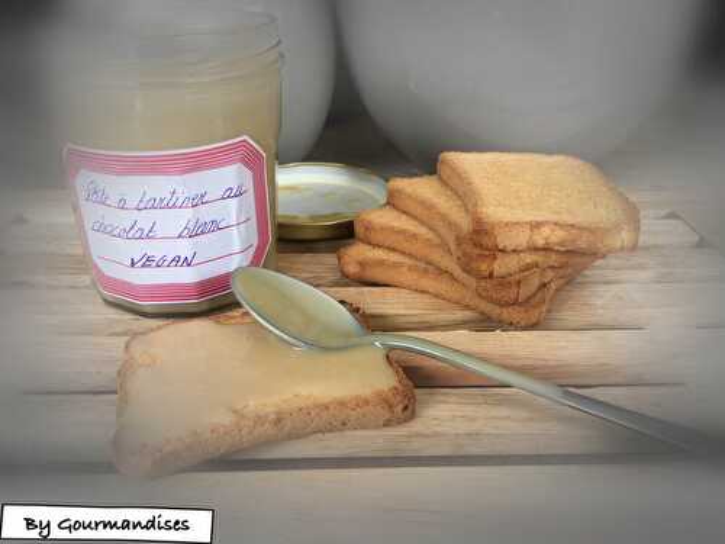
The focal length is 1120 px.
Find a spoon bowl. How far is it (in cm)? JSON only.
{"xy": [296, 309], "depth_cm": 36.9}
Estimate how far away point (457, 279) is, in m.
0.402
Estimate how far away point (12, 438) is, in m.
0.329
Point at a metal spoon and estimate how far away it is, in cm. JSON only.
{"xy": [341, 330], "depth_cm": 36.2}
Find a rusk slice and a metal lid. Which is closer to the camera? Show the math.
Rusk slice: pixel (241, 393), depth ≈ 33.0 cm
Metal lid: pixel (324, 199), depth ≈ 48.3 cm
Compare the depths: 33.0 < 48.3
Closer: rusk slice
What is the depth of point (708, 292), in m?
0.410
